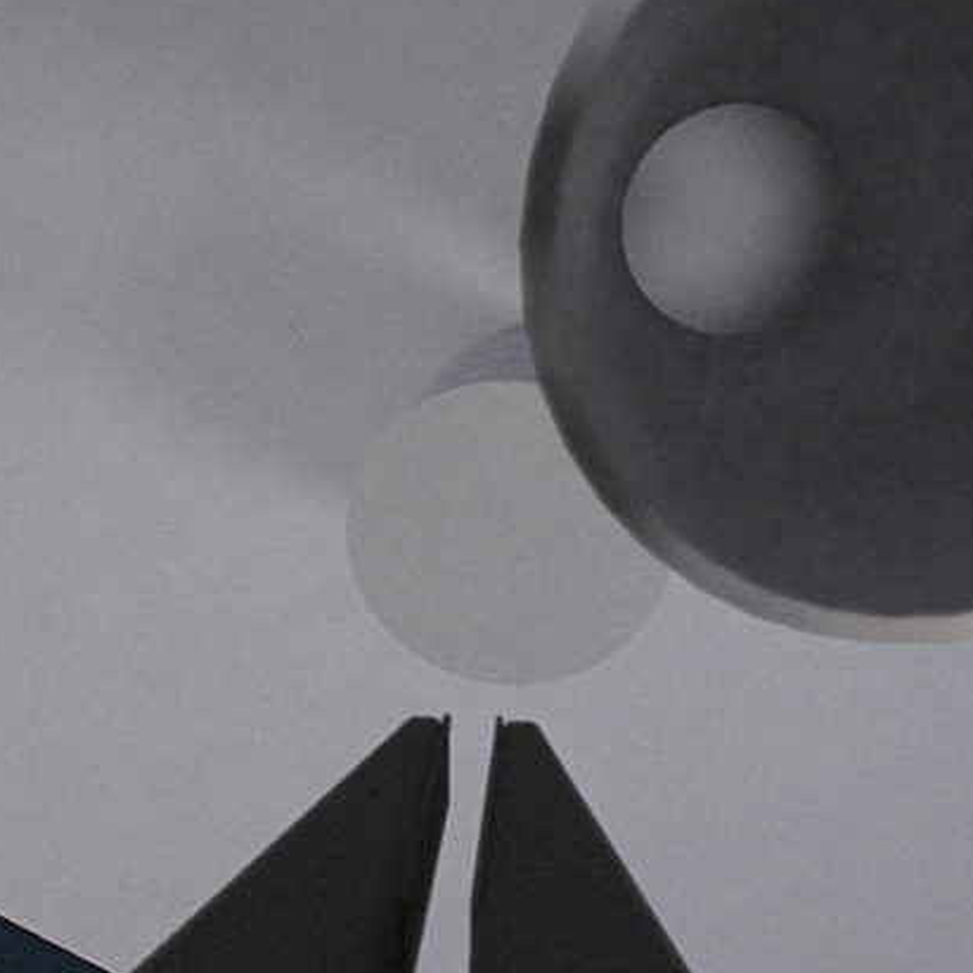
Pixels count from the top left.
Operator: the depth at the cylinder at 493,531? Round it. Write numbers in words.
Robot: fourteen centimetres
Operator: the depth at the cup at 933,230? Round it. Write numbers in words.
Robot: thirteen centimetres
Operator: the depth at point 486,100? Round it. Write numbers in words.
Robot: sixteen centimetres
Operator: the depth at point 266,43? Round it. Write numbers in words.
Robot: sixteen centimetres
Operator: the depth at point 867,1? Round it. Write numbers in words.
Robot: ten centimetres
